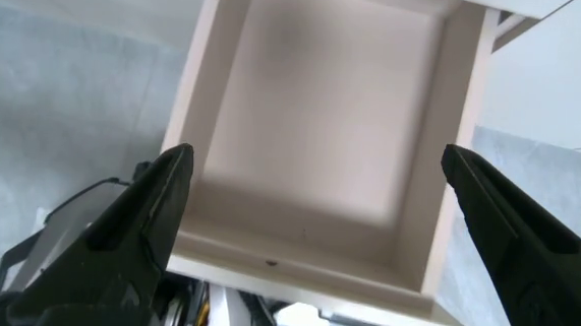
pixel (317, 119) depth (from camera): 21.7 inches
farther from lens, pixel (570, 64) or pixel (343, 136): pixel (343, 136)
nearer item, pixel (168, 89) vs pixel (542, 100): pixel (542, 100)
Euclidean pixel (317, 119)–pixel (570, 64): 13.3 inches
camera-to-pixel (142, 153) distance: 36.7 inches
dist pixel (168, 89) to pixel (361, 170): 25.2 inches
pixel (361, 170) depth estimate: 21.5 inches
distance pixel (142, 153) to pixel (343, 136): 24.7 inches
